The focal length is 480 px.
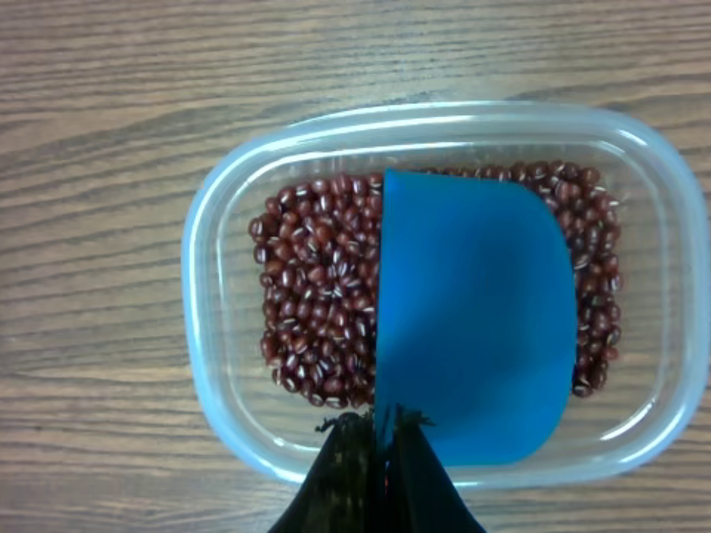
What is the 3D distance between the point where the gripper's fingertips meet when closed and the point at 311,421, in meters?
0.14

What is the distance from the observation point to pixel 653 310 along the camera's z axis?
20.3cm

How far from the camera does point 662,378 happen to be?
0.20m

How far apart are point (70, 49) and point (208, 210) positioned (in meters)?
0.14

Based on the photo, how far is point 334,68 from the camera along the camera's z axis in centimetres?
21.2

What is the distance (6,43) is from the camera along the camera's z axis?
0.23 metres

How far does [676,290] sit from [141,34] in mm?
265

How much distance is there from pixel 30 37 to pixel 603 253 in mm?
265

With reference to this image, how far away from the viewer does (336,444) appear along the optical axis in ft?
0.26

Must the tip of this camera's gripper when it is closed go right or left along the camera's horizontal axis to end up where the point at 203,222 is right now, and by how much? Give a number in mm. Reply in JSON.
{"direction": "left", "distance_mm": 53}

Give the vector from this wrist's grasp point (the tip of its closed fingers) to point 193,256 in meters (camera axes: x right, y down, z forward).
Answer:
(-0.056, -0.037, 0.057)

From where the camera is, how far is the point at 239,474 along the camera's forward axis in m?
0.24

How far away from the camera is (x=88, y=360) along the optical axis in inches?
9.47

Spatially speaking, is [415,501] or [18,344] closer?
[415,501]

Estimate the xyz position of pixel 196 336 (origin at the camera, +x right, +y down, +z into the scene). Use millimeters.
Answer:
(-49, 22, 153)

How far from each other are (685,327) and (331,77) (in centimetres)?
16.8

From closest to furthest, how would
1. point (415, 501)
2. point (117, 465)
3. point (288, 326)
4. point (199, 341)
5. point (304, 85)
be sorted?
1. point (415, 501)
2. point (199, 341)
3. point (288, 326)
4. point (304, 85)
5. point (117, 465)

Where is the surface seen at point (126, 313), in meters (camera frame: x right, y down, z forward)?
(-0.108, 0.022, 0.235)

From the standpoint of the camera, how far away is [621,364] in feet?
0.68

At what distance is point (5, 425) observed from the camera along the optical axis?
0.819 feet

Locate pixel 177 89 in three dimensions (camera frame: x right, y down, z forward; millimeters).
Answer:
(-80, -80, 222)

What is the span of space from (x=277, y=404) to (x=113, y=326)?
0.09 metres

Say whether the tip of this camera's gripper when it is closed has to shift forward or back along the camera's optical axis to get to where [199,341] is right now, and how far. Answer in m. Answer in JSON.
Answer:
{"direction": "forward", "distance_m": 0.059}

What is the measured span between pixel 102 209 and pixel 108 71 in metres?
0.06

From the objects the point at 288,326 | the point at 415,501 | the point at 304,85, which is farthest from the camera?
the point at 304,85

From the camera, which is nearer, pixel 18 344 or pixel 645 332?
pixel 645 332

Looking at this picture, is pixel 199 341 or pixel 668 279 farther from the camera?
pixel 668 279
